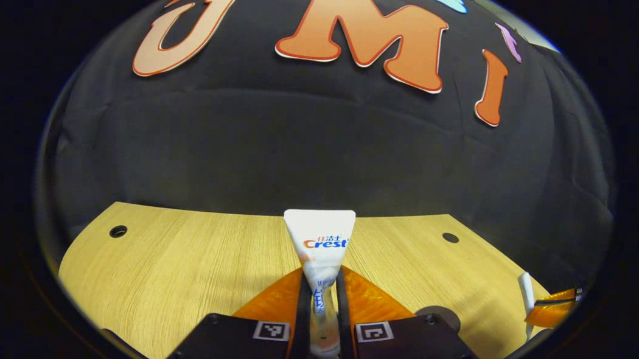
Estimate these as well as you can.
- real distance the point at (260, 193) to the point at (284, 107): 0.221 m
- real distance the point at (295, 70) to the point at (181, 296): 0.491 m
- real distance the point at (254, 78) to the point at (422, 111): 0.371 m
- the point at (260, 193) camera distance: 0.432 m
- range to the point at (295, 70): 0.319 m
